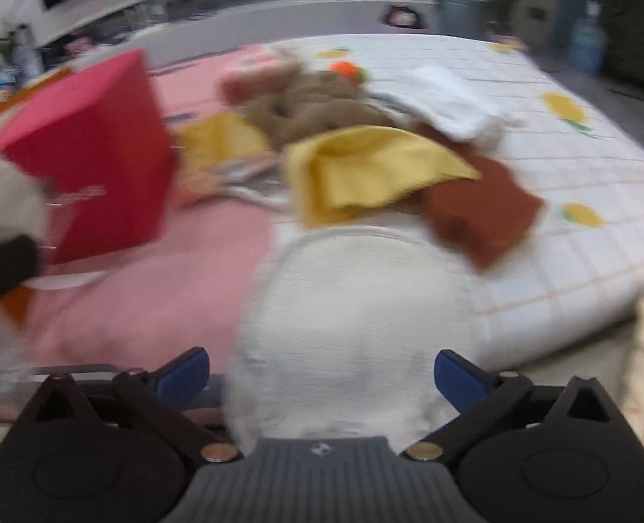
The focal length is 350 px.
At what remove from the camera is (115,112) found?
18.3 cm

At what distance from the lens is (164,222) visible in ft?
0.828

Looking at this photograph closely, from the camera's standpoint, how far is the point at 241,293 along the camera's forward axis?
208 millimetres

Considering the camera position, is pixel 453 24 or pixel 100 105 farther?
pixel 453 24

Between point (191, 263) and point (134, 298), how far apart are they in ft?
0.153

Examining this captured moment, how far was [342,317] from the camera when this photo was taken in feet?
0.596

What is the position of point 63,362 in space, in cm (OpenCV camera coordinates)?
(-17.5, 6.7, 18.1)

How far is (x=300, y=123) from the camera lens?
0.238 metres

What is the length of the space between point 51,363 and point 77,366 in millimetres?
28

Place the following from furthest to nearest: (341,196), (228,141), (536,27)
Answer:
1. (536,27)
2. (228,141)
3. (341,196)

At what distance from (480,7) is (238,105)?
1.542 metres

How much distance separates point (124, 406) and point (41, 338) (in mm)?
200

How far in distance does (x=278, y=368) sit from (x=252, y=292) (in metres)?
0.047

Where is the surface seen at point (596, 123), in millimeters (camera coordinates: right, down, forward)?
(374, -191, 339)

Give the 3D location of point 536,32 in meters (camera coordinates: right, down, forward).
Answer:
(1.429, -1.544, 1.636)

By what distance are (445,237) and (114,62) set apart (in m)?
0.272

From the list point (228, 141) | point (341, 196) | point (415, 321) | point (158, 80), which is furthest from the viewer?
point (158, 80)

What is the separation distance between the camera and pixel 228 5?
140.5 cm

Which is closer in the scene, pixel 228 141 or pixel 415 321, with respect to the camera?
pixel 415 321

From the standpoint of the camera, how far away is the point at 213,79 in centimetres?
43.1

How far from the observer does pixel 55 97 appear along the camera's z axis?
17.4cm

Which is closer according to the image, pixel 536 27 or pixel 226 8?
pixel 226 8

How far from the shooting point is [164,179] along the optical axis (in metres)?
0.266
